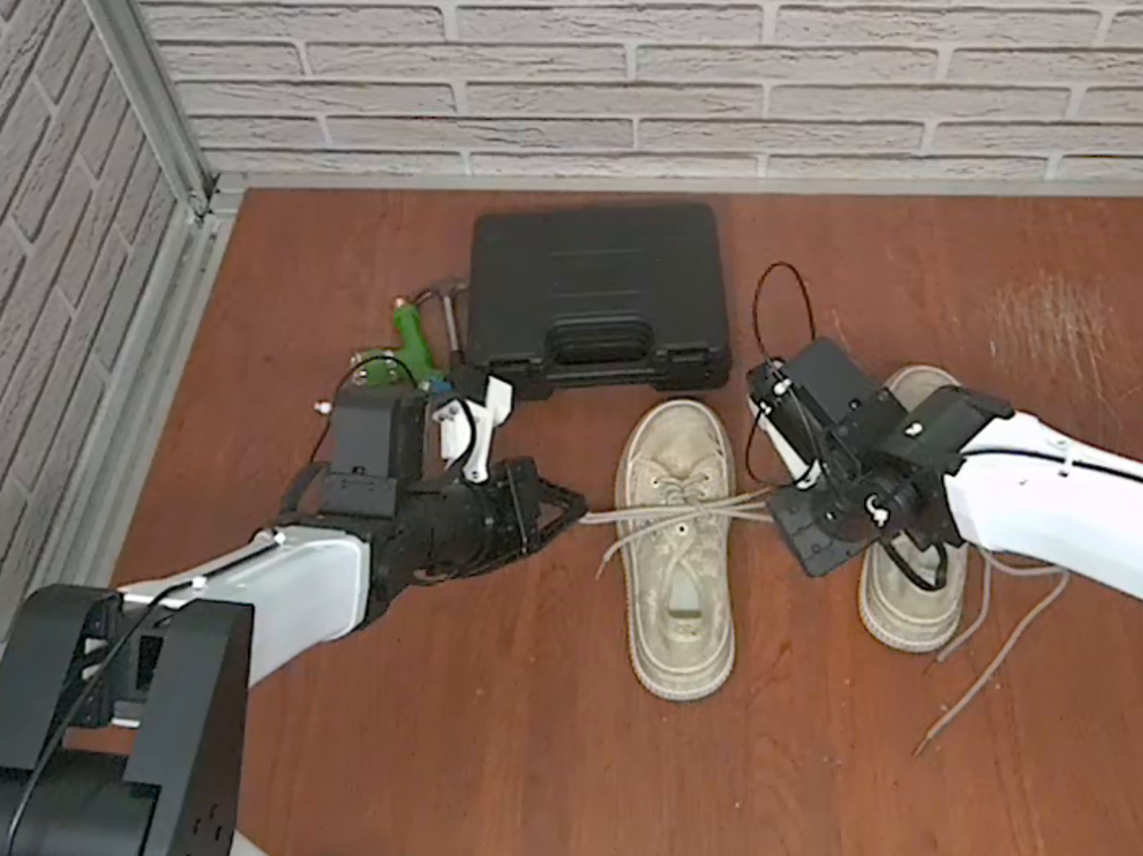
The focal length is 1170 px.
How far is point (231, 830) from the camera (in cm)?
49.4
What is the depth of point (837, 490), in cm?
73.9
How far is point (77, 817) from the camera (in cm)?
45.1
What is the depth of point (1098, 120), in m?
1.208
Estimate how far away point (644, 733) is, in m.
0.877
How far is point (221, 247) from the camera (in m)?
1.189
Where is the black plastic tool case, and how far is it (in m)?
(628, 287), 1.078 m
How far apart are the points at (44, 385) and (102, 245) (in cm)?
15.7
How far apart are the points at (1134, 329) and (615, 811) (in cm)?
64.7
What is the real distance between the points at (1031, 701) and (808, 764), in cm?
18.1
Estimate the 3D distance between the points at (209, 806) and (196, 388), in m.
0.679
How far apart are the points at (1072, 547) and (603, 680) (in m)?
0.440
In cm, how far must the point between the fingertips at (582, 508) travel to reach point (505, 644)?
12.3
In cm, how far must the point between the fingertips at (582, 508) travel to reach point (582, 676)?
12.8
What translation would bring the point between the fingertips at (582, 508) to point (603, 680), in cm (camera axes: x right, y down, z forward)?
1.8, 12.8, -2.1
